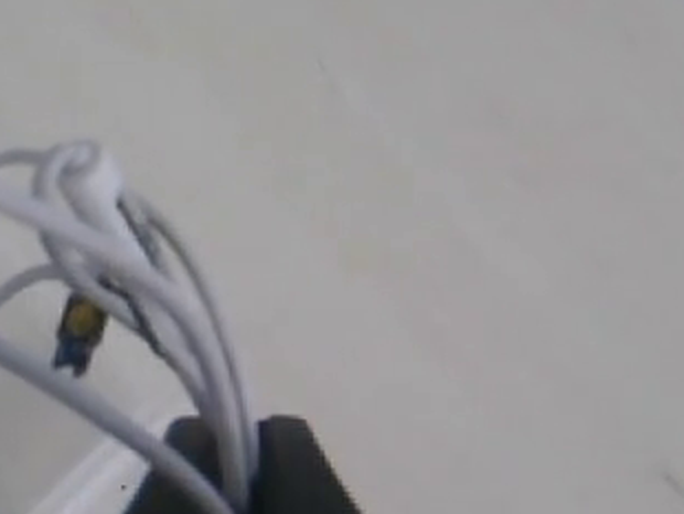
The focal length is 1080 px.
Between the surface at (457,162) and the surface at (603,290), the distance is 5.0 centimeters.
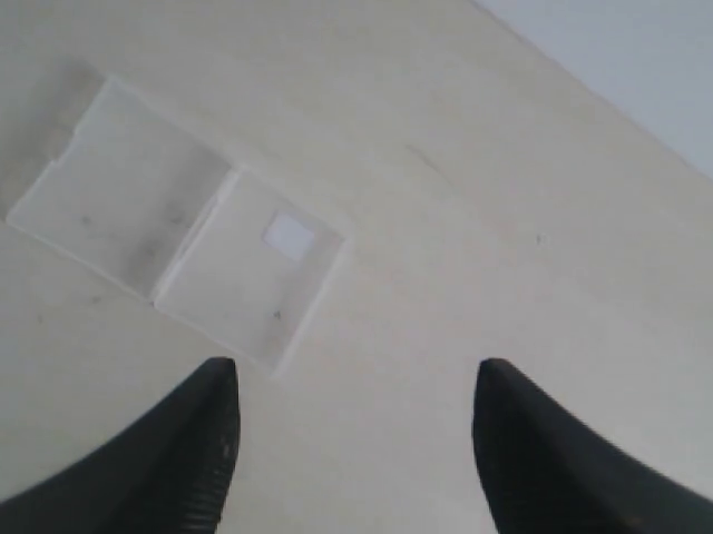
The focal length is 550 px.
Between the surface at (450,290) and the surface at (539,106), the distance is 18.5 centimeters.
